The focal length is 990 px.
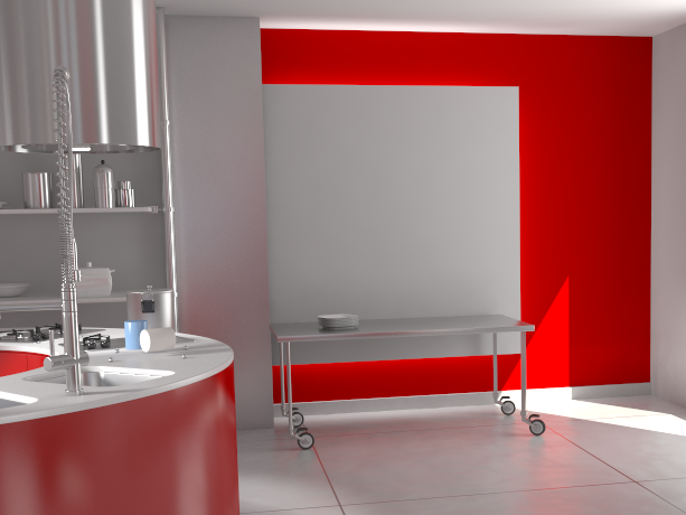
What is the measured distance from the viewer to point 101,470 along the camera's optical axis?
2749 mm

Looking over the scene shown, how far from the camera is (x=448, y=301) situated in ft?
21.8

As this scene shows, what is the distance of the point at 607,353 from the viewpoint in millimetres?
7119

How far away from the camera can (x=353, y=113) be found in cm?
651

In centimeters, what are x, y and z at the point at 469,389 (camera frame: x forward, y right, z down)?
(699, 90, 94)

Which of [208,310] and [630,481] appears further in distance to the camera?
[208,310]

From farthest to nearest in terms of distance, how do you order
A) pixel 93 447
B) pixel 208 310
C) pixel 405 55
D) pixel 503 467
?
pixel 405 55 → pixel 208 310 → pixel 503 467 → pixel 93 447

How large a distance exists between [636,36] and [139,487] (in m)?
5.45

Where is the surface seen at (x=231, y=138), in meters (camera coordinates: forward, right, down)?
(6.35, -0.69, -0.74)

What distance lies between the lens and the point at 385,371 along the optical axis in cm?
691

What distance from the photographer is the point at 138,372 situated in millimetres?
3301

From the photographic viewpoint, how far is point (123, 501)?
2809 mm

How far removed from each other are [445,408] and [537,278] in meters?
1.14

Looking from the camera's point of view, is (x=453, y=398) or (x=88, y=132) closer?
(x=88, y=132)

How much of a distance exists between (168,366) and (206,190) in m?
3.12

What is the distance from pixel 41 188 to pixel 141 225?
71 cm

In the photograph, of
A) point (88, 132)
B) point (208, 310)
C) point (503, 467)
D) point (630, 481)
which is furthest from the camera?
point (208, 310)

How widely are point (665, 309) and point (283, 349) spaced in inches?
107

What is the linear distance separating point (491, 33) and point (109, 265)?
119 inches

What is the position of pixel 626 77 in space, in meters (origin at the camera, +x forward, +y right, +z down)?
(7.05, 2.03, -1.29)

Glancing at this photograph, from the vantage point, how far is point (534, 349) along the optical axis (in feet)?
23.1

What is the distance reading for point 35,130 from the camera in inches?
151

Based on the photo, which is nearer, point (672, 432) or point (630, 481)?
point (630, 481)
